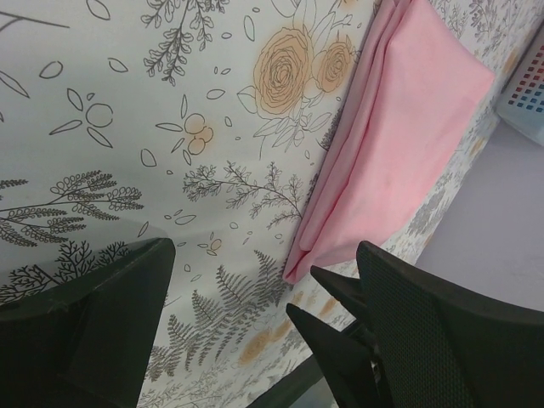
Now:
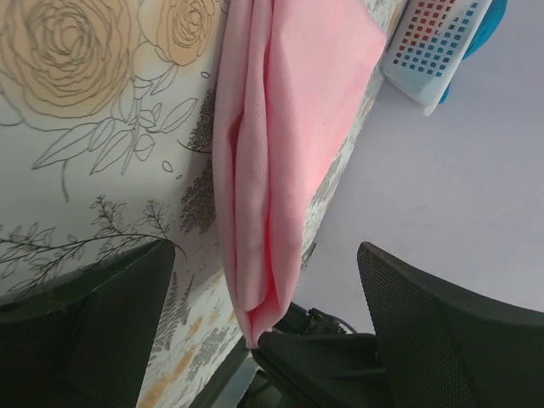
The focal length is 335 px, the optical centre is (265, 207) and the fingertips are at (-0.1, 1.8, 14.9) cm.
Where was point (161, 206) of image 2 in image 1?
[298, 181]
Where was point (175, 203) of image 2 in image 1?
[306, 182]
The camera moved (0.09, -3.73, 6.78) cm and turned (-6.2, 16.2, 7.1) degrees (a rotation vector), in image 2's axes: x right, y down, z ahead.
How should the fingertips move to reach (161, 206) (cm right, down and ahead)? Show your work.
In image 1: (298, 181)
Lens distortion: small
Without the rotation = (298, 181) rotated by (6.2, -16.2, -7.1) degrees = (196, 145)
Shift in y = 145 − 206 = -61 px
Pixels from centre = 145 − 207 = -62 px
Depth = (focal length × move down − pixels from centre × move ahead) / shift = (335 × (-3.73) − (-62) × 6.78) / (-61) = (-1249.55 − (-420.36)) / (-61) = -829.19 / (-61) = 13.6 cm
Right of the camera = (x − centre x) × depth / focal length = (161 − 265) × 13.6 / 335 = -4.2 cm
Down from the camera = (y − centre y) × depth / focal length = (206 − 207) × 13.6 / 335 = 0.0 cm
From the fingertips = (right, down, depth) − fingertips = (-4.2, 0.0, 13.6) − (-0.1, 1.8, 14.9) = (-4.1, -1.8, -1.3) cm
If I closed now, would that point be between the fingertips? no
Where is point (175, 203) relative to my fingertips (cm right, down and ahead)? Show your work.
In image 1: (306, 182)
Lens distortion: small
Without the rotation = (306, 182) rotated by (6.2, -16.2, -7.1) degrees = (205, 146)
Shift in y = 146 − 203 = -57 px
Pixels from centre = 146 − 207 = -61 px
Depth = (focal length × move down − pixels from centre × move ahead) / shift = (335 × (-3.73) − (-61) × 6.78) / (-57) = (-1249.55 − (-413.58)) / (-57) = -835.97 / (-57) = 14.7 cm
Right of the camera = (x − centre x) × depth / focal length = (175 − 265) × 14.7 / 335 = -3.9 cm
Down from the camera = (y − centre y) × depth / focal length = (203 − 207) × 14.7 / 335 = -0.2 cm
From the fingertips = (right, down, depth) − fingertips = (-3.9, -0.2, 14.7) − (-0.1, 1.8, 14.9) = (-3.8, -2.0, -0.2) cm
If I closed now, would that point be between the fingertips? maybe
